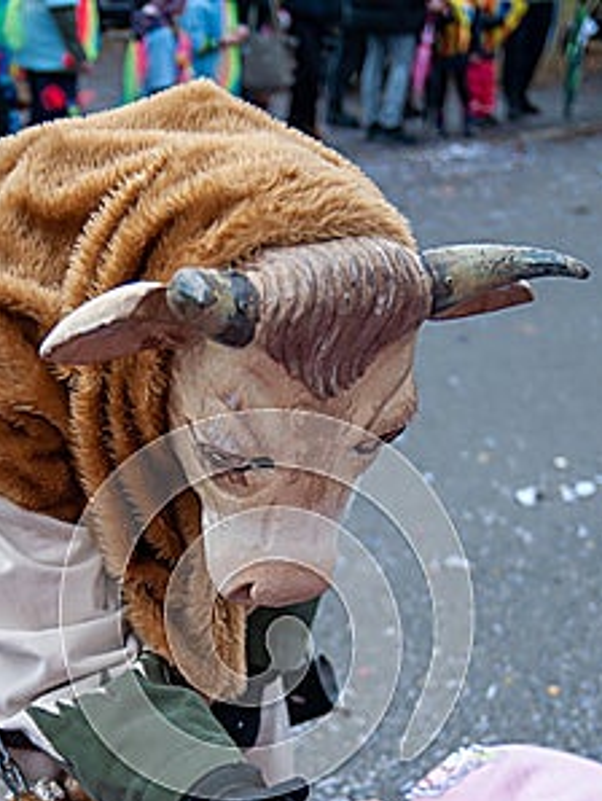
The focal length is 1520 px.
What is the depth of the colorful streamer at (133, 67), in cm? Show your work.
Opposite edges: (135, 38), (131, 102)
Physical span ≈ 28.1 cm
Span in pixels = √((135 - 131)² + (102 - 38)²) = 64 px
Distance = focal length · physical span / span in pixels = 1520 · 28.1 / 64 = 667.4 cm
